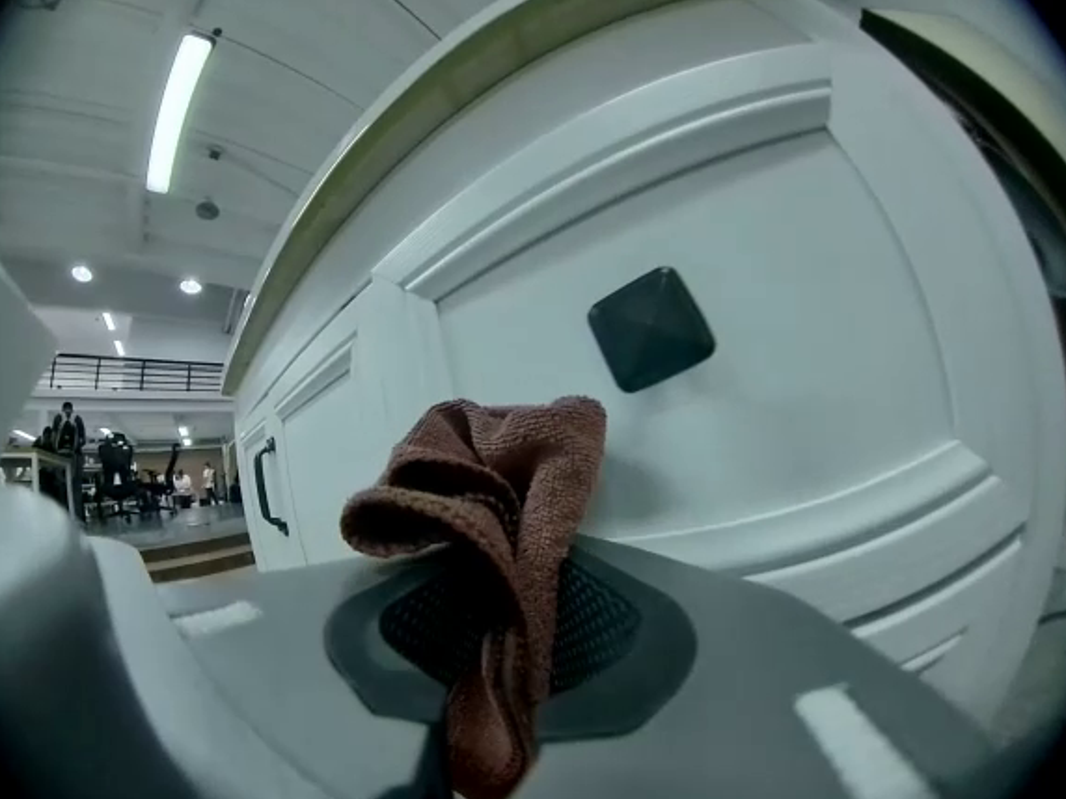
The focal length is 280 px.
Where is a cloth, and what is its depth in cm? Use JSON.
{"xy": [483, 542], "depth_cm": 7.3}
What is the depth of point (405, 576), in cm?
6.6
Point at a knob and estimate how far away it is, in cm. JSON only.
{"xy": [649, 330], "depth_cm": 7.7}
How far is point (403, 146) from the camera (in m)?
0.16
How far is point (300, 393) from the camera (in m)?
0.24
